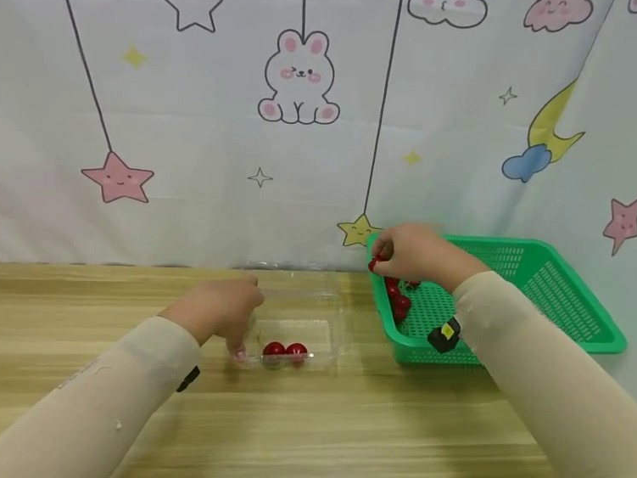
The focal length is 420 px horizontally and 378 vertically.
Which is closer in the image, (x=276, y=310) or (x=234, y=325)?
(x=234, y=325)

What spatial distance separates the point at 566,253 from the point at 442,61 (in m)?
0.43

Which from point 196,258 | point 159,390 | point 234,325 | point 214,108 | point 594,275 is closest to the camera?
point 159,390

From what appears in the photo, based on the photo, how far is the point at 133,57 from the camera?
0.53m

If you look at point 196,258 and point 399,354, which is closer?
point 399,354

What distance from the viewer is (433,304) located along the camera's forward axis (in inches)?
29.27

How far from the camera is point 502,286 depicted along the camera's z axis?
45.0 cm

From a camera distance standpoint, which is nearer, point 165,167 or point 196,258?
point 165,167

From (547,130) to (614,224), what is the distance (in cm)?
19.5

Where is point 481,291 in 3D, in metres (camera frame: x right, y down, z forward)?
(0.176, 0.063, 0.448)

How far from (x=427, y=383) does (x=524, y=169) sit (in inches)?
16.00

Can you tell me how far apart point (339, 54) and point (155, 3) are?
9.24 inches

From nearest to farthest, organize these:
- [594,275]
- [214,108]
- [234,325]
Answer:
[234,325], [214,108], [594,275]

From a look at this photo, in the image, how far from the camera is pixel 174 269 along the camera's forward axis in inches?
30.74

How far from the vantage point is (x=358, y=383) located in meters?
0.61

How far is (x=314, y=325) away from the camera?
683 millimetres

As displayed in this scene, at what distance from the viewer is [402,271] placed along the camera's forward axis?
1.791ft

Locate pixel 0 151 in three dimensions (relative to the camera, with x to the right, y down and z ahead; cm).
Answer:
(-46.6, -14.2, 61.0)

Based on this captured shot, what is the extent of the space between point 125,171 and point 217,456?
46.0 cm

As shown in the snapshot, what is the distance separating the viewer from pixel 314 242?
77.8cm

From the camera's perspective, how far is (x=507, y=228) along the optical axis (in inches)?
30.10

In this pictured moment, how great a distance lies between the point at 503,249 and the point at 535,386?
1.356 feet

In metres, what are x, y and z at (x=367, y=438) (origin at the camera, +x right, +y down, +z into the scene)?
(0.062, 0.281, 0.532)
